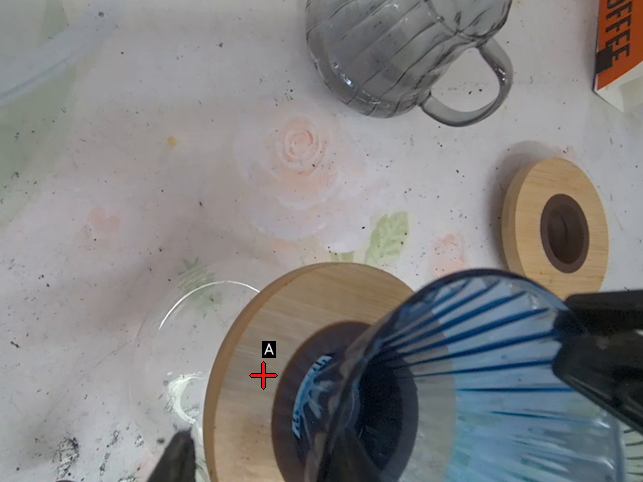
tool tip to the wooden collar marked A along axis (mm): 41
